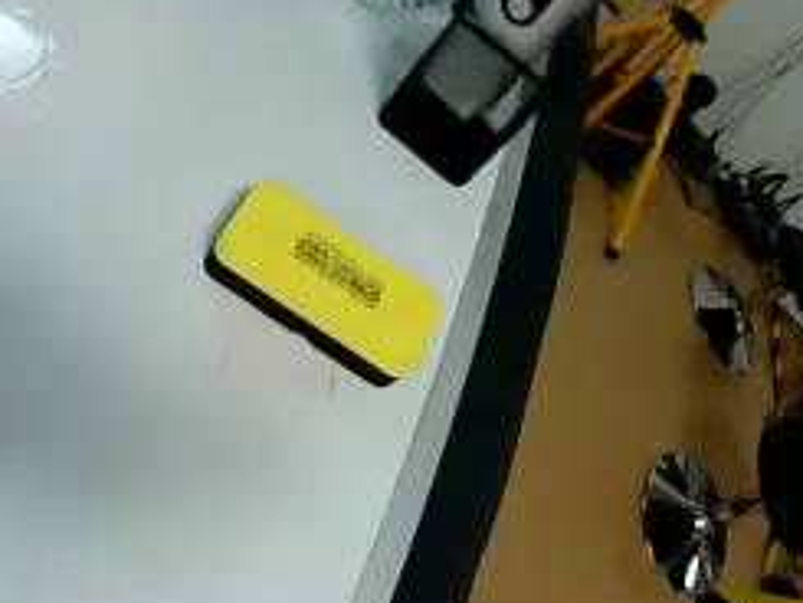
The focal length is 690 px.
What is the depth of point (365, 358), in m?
0.31
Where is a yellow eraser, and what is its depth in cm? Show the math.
Position in the image: (299, 267)
Edges: (230, 218), (424, 352)
Size in the image = sqrt((424 - 230)^2 + (352 - 218)^2) = 236 px
Physical size ≈ 11.0 cm
Distance from the camera = focal length * physical size / size in the image = 690 * 11.0 / 236 = 32.2 cm
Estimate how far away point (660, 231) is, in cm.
201.7
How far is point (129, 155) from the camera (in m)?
0.33
